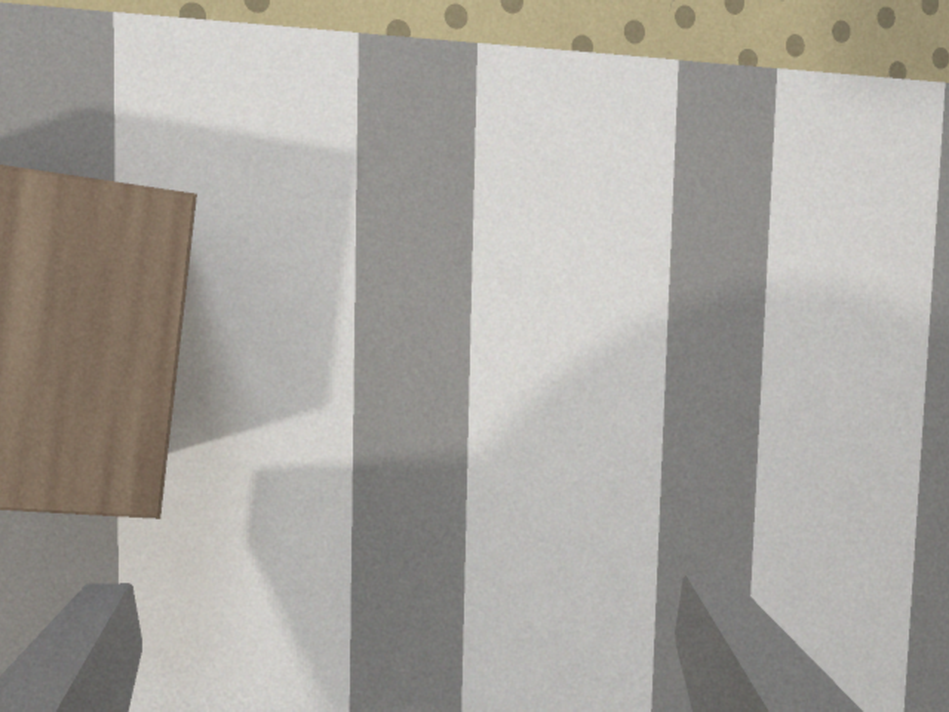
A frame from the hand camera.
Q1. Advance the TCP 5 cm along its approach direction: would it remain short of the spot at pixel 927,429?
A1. Yes.

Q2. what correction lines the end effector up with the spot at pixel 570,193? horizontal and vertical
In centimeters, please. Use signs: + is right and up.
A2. (+2.9, +3.2)

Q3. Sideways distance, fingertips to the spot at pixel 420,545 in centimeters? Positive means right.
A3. +0.2

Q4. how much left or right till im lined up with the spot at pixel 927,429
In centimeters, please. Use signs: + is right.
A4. +10.4

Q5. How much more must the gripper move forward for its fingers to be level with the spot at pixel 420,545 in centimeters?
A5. 4.0

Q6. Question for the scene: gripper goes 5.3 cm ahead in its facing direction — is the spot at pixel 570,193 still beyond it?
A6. Yes.

